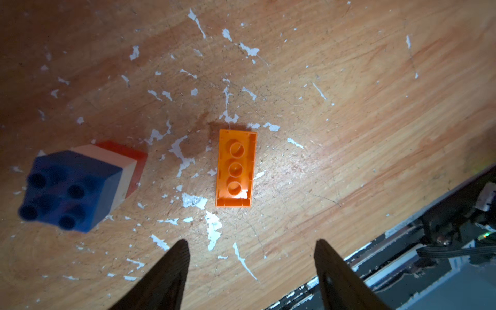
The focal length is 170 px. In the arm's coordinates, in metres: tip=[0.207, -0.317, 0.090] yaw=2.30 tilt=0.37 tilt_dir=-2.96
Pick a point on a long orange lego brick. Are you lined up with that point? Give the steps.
Long orange lego brick: at (234, 167)
Going straight down, the gripper lands at: (236, 198)
Gap right in the image ~ -0.002 m
Gap up in the image ~ 0.027 m
Image right, in the arm's axes = (cos(yaw), sin(yaw)) = (cos(2.30), sin(2.30)) = (-0.666, 0.746)
Image up, in the arm's axes = (-sin(yaw), cos(yaw)) = (-0.746, -0.666)
Move = gap right * image right + gap up * image up = -0.002 * (-0.666, 0.746) + 0.027 * (-0.746, -0.666) = (-0.019, -0.019) m
Goal = tip + move = (0.207, -0.317) + (-0.019, -0.019) = (0.188, -0.336) m
Length of the move = sqrt((-0.019)**2 + (-0.019)**2) = 0.027 m
Lined up (within 0.02 m)? 0.027 >= 0.02, so no
